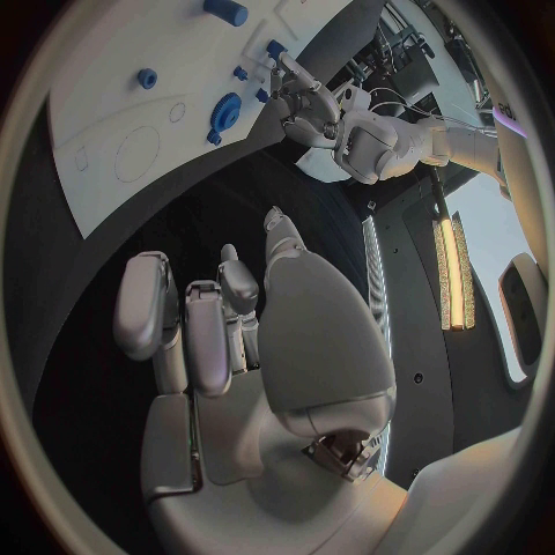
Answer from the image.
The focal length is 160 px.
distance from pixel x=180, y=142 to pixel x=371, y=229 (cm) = 264.2
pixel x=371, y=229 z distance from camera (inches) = 84.5
